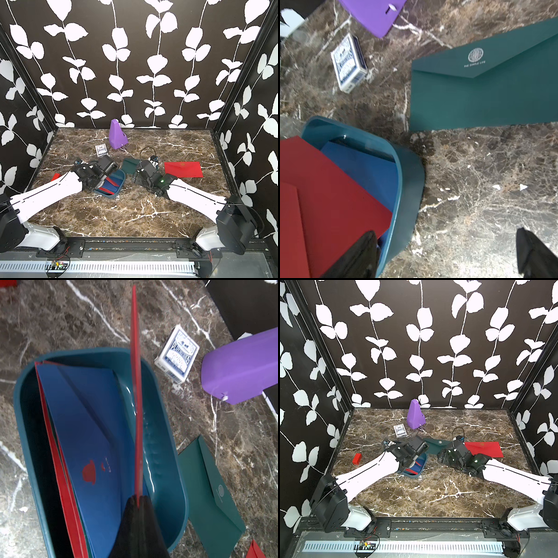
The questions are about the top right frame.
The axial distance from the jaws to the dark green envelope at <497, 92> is 15.7 cm.
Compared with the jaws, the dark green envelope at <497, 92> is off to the right.
